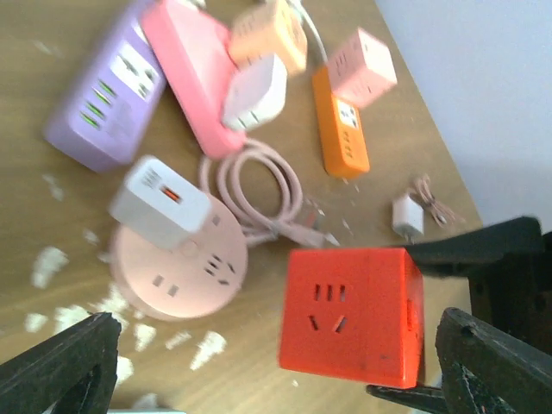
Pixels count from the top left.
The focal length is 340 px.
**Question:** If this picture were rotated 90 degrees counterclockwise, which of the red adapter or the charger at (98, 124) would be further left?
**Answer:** the charger

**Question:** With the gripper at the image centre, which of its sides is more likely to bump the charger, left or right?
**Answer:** left

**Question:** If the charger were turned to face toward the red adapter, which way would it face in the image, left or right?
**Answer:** right

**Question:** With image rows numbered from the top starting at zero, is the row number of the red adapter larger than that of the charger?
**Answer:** yes

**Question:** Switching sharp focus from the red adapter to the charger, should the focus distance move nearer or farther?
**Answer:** farther

